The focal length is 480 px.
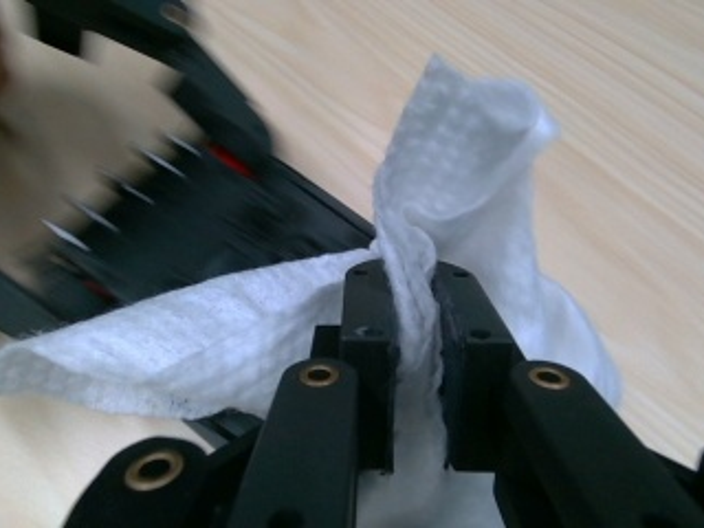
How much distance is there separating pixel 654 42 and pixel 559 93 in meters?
0.07

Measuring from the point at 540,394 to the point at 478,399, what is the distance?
0.035 ft

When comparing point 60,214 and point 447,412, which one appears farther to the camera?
point 60,214

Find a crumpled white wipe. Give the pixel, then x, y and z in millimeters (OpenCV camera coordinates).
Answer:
[463, 166], at (25, -22, 108)

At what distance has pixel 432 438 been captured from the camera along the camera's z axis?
0.282 ft

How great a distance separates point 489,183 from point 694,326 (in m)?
0.10

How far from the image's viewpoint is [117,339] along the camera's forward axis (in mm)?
88

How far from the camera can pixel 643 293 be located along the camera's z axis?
0.16 metres

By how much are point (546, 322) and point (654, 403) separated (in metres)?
0.06

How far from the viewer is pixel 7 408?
0.14 meters

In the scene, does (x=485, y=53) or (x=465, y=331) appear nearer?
(x=465, y=331)

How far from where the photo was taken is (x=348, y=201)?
0.18 meters

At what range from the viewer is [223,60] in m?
0.23

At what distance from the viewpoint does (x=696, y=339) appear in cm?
15.0

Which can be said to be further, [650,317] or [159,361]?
[650,317]

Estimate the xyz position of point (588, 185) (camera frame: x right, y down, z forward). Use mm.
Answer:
(93, -31, 186)

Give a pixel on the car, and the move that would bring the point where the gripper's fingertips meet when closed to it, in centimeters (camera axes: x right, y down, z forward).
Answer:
(210, 207), offset (-4.8, -2.2, 1.7)

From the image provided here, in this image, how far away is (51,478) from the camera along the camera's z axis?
0.13 m

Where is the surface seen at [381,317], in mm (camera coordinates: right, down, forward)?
(5, 9, 77)
